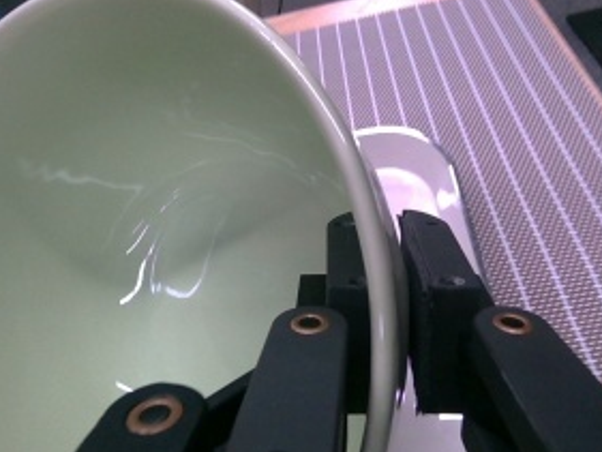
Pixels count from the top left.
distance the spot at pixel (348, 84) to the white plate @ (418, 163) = 0.081 m
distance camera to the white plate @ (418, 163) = 0.197 m
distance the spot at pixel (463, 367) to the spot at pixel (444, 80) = 0.199 m
